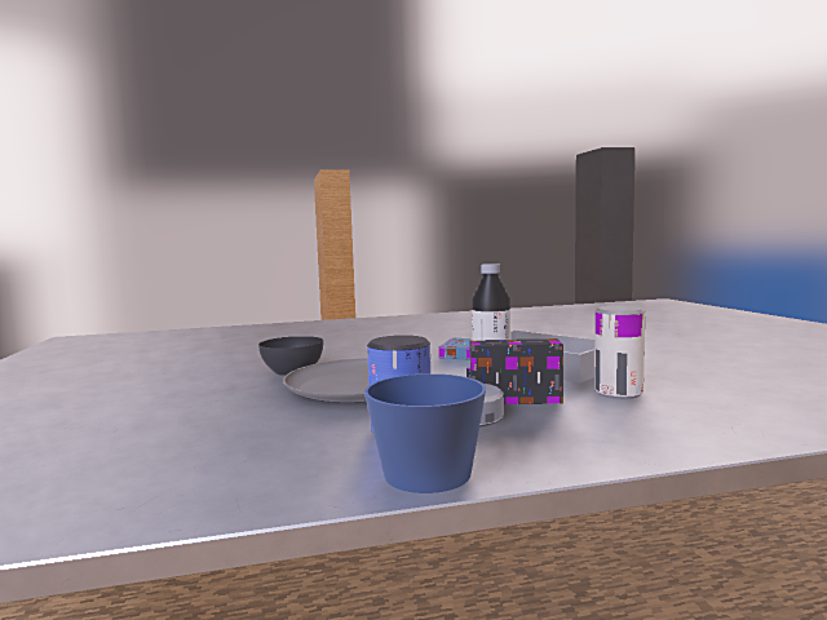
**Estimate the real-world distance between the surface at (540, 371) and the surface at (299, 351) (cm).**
40

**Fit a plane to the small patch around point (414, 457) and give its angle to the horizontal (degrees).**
79

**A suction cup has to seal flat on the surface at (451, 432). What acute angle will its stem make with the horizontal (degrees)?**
10

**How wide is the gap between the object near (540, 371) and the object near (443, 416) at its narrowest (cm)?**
17

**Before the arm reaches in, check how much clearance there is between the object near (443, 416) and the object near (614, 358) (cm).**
29

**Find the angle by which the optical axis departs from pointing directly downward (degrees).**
82

